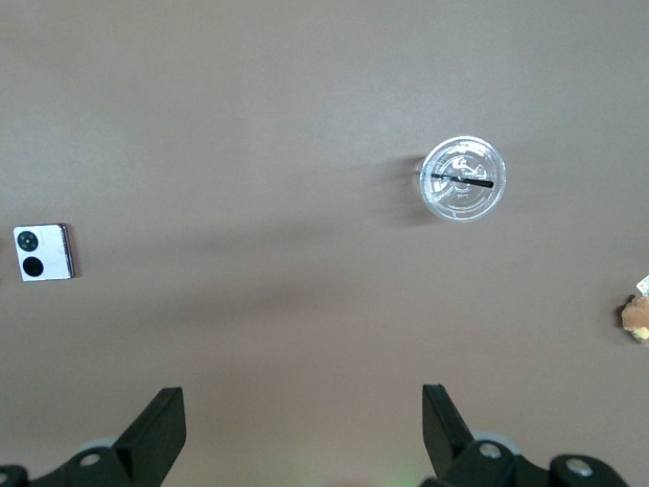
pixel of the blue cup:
Blue cup not found.
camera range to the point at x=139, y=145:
23.6 in.
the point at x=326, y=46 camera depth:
22.3 in.
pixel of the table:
x=305, y=406
